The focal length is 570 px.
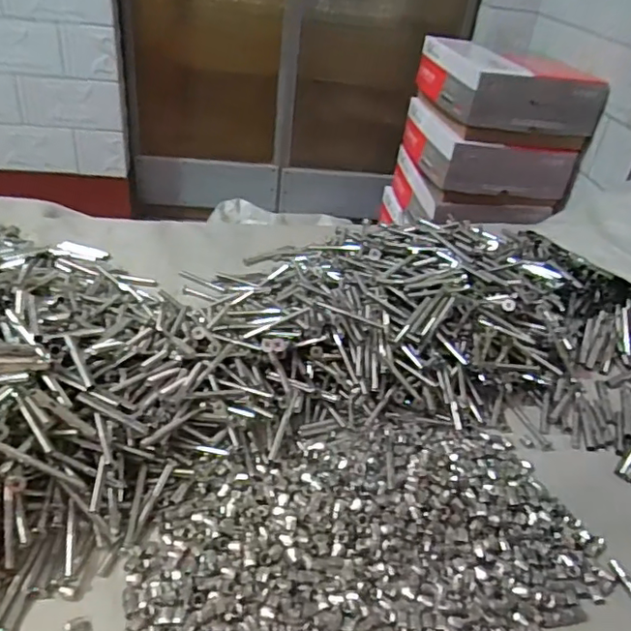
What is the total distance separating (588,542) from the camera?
1.588 feet

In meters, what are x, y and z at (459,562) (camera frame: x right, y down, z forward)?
(0.115, 0.197, 0.458)

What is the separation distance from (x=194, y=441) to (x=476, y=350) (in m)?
0.31

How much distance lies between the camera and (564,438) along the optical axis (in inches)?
23.16

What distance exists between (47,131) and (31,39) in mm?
218

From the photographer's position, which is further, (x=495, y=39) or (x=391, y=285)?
(x=495, y=39)

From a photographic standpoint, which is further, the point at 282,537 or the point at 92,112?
the point at 92,112

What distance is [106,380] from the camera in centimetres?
53.2

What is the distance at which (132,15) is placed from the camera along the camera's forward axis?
1.46m

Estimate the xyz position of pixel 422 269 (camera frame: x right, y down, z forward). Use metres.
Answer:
(0.125, -0.054, 0.675)

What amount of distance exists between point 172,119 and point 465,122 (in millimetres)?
836

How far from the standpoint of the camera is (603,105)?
119.2 centimetres

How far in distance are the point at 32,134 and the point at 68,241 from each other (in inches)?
34.14

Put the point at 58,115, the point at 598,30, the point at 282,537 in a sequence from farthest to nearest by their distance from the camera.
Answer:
the point at 58,115 > the point at 598,30 > the point at 282,537

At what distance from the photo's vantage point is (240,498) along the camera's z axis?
49.1 centimetres

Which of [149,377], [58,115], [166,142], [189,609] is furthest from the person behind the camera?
[166,142]

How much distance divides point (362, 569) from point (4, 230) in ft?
2.22

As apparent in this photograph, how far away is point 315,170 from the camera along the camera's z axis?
1714 millimetres

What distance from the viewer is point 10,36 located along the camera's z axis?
1383 mm

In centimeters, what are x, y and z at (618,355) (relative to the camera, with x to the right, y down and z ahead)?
(36.5, 4.8, 69.2)

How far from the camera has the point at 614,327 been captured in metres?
0.72

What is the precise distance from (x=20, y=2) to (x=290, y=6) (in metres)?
0.64

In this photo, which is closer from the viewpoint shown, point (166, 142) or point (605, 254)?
point (605, 254)
